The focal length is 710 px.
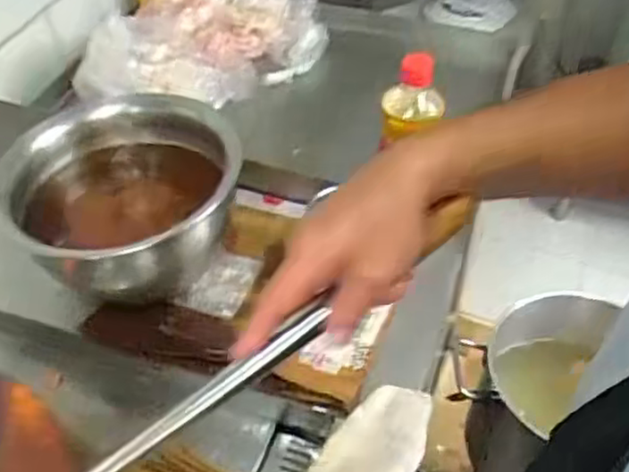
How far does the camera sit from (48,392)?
0.933 metres

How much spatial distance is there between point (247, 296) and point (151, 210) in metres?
0.194

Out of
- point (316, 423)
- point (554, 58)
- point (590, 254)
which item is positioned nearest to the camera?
point (316, 423)

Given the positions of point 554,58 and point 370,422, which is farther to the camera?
point 554,58

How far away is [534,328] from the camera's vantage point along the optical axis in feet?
3.866

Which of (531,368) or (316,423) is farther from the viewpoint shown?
(531,368)

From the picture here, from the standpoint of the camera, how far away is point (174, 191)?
953mm

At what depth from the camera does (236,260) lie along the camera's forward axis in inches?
36.20

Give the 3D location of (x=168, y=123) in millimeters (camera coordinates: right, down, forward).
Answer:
(-191, -146, 934)

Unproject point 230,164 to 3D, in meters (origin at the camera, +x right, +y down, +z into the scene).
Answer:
(-0.098, -0.083, 0.837)

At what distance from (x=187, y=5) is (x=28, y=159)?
549 mm

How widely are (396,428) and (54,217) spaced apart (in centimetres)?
51.1

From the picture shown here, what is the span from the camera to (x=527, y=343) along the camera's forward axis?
3.947 ft

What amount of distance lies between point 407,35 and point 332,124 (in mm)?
247

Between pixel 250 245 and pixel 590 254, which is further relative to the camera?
pixel 590 254

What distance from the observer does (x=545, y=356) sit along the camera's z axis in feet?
3.981

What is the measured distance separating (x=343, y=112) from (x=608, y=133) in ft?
3.021

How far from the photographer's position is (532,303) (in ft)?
3.754

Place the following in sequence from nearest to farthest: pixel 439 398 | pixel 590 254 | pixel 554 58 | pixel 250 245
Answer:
pixel 250 245 < pixel 439 398 < pixel 590 254 < pixel 554 58

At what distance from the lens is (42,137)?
875mm

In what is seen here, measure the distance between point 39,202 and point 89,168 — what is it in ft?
0.248

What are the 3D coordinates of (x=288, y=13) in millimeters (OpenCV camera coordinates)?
(-45, -381, 1245)

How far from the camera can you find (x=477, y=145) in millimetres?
458
